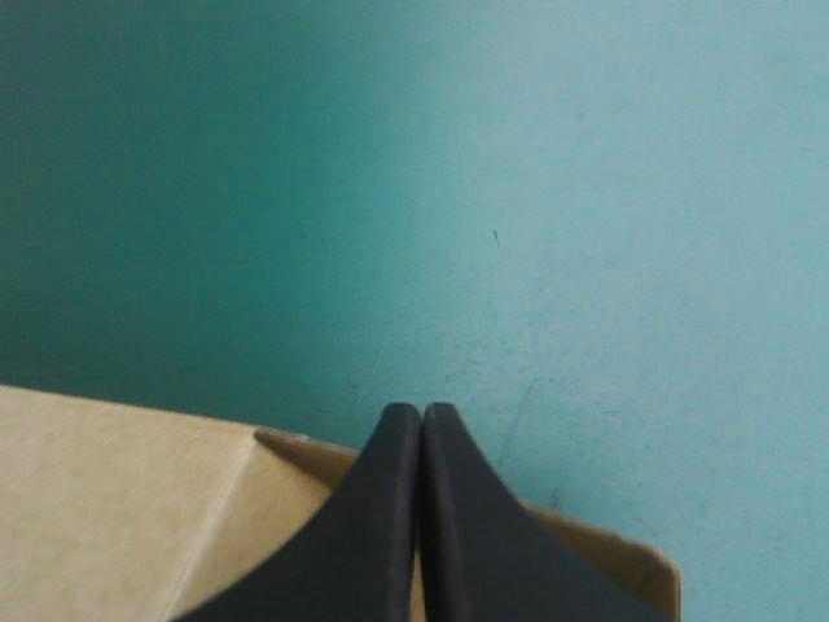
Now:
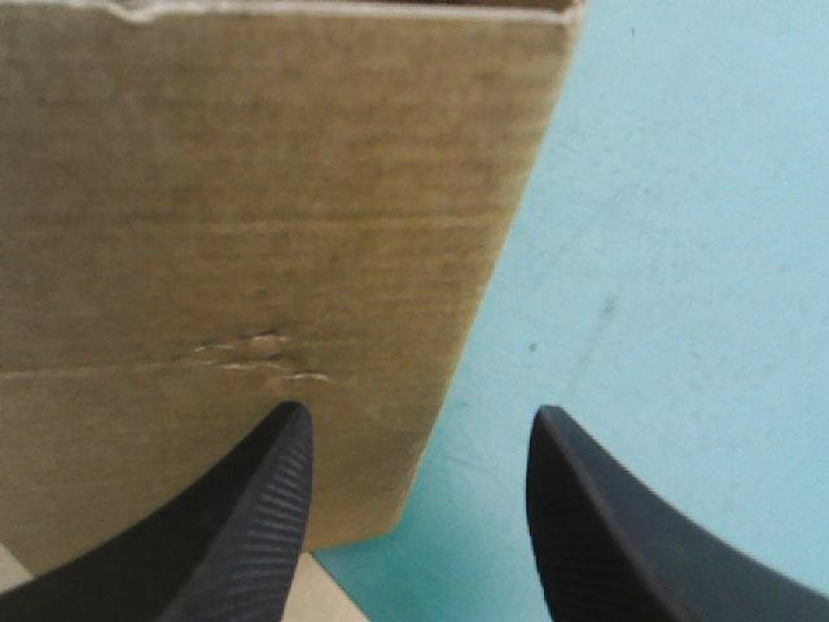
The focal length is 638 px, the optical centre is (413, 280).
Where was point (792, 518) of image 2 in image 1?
out of view
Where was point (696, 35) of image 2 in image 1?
[557, 212]
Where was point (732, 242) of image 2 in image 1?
[646, 399]
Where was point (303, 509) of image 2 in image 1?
on the gripper
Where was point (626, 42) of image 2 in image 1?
[501, 241]
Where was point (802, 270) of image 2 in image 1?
[713, 403]
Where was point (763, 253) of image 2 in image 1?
[675, 399]
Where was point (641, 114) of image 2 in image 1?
[535, 305]
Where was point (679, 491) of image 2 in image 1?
out of view
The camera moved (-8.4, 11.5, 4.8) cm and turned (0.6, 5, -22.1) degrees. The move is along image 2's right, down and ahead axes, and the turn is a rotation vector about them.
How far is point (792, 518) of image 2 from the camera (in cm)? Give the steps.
Match in image 1: out of view, so can't triangulate
Depth ≈ 24.7 cm
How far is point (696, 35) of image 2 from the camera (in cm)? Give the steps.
Match in image 1: (557, 212)
Lens distortion: small
Without the rotation = (557, 212) rotated by (-0.6, -5, 22.1) degrees = (514, 267)
Parallax in y = 267 − 35 = 232 px
Pixels from centre = 267 − 280 = -13 px
Depth = (focal length × move down − pixels from centre × move ahead) / parallax = (638 × 11.5 − (-13) × 4.8) / 232 = (7337 − (-62.4)) / 232 = 7399.4 / 232 = 31.9 cm
